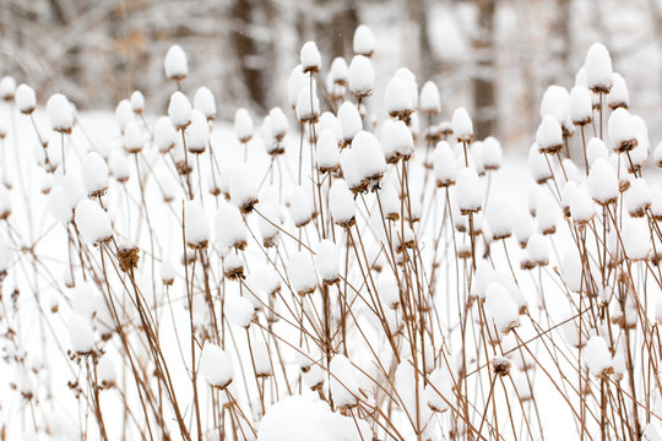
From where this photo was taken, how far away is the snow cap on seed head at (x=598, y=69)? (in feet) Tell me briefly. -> Looks like 4.0 ft.
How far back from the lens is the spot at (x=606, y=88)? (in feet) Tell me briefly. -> Its depth is about 4.0 ft.
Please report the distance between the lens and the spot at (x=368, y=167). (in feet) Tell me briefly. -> Its depth is about 3.5 ft.
